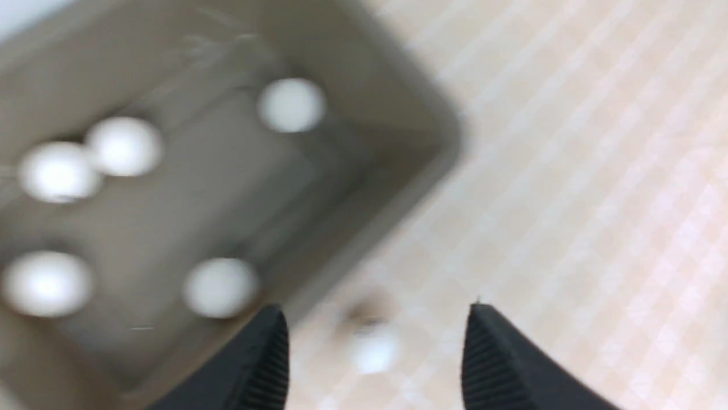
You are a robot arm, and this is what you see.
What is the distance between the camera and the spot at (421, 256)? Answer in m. 0.412 meters.
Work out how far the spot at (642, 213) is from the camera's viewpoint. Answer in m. 0.482 meters.
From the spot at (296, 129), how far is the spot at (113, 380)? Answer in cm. 21.4 centimeters.
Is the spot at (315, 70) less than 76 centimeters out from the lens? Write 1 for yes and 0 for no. 1
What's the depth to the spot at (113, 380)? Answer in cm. 33.3 centimeters.
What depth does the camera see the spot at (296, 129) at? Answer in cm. 40.2 centimeters.
